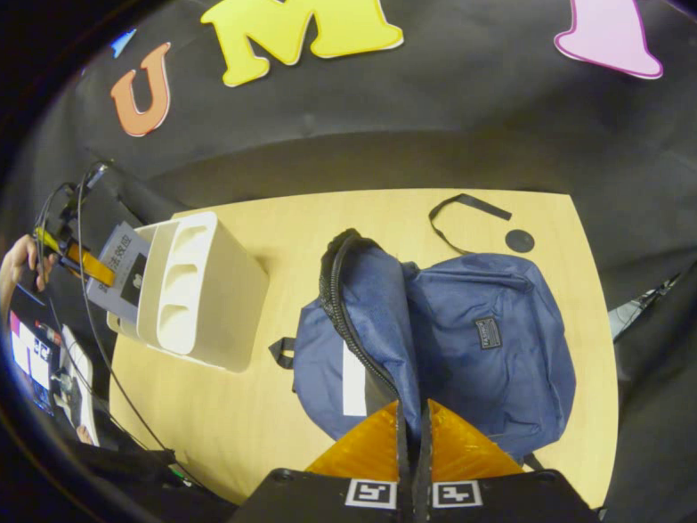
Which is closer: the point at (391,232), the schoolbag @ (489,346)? Should be the schoolbag @ (489,346).
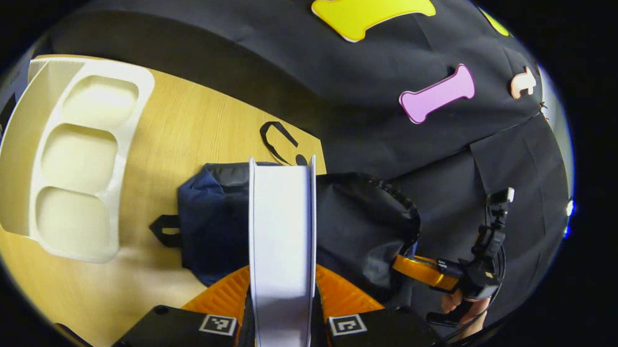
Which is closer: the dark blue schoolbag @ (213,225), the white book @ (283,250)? Should be the white book.
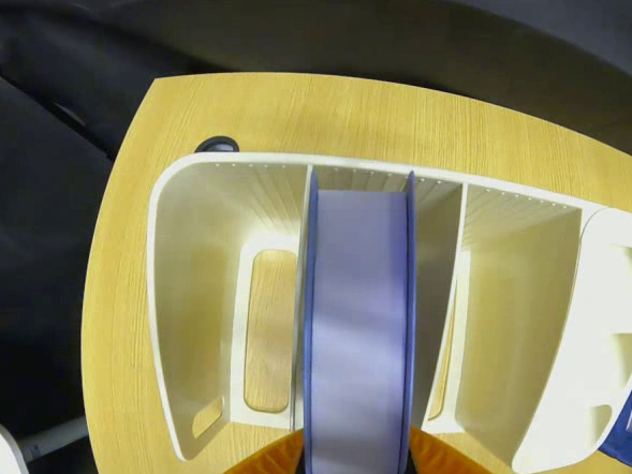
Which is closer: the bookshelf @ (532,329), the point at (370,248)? Should be the point at (370,248).
